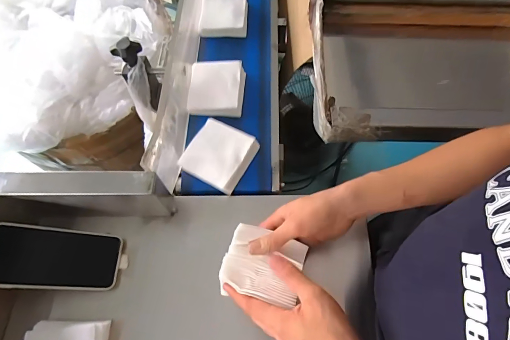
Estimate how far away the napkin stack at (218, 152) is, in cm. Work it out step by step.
Opposite edges: (192, 139), (247, 169)
True size ≈ 10.1 cm
Apparent size = sqrt((247 - 192)^2 + (169 - 139)^2) = 63 px
Focal length ≈ 330 px
Depth = focal length * true size / apparent size = 330 * 10.1 / 63 = 52.9 cm
